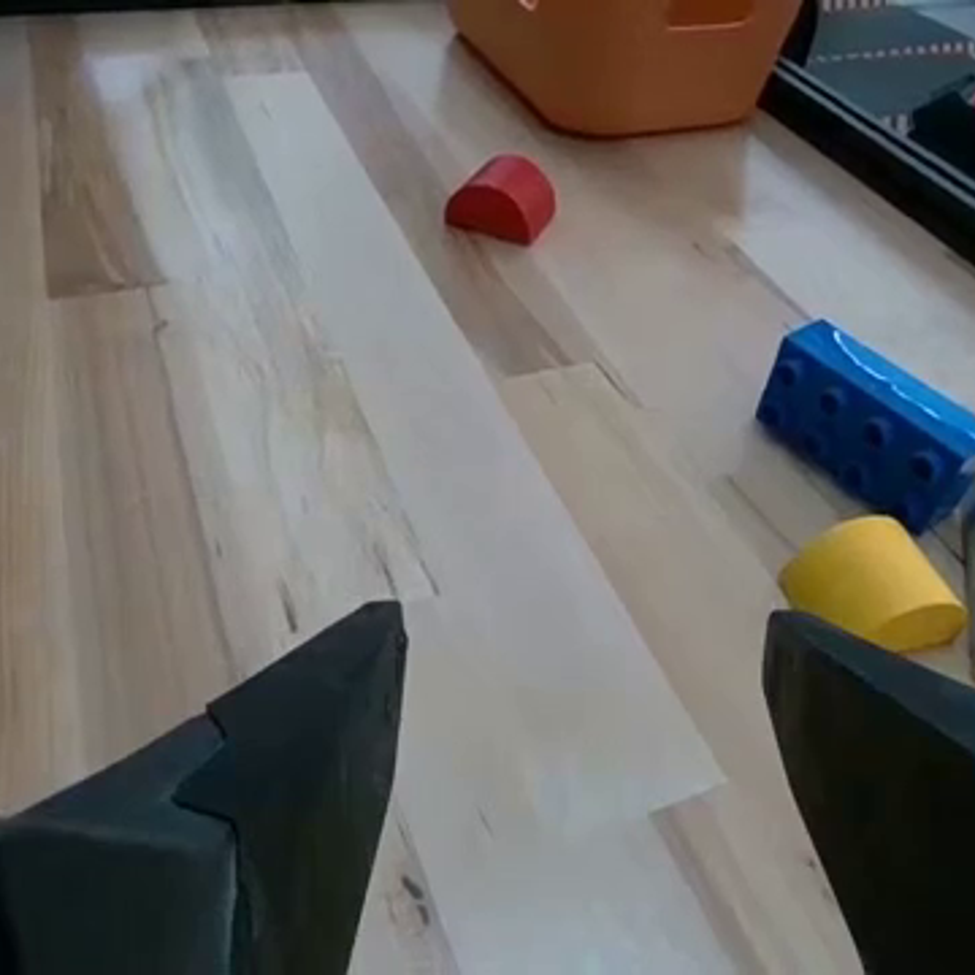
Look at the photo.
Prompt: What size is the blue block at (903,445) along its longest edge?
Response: 2.5 inches

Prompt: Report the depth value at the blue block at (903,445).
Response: 9.7 inches

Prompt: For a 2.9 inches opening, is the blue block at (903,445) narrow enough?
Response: Yep

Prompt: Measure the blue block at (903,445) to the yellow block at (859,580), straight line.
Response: 2.0 inches

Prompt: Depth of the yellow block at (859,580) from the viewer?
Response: 8.6 inches

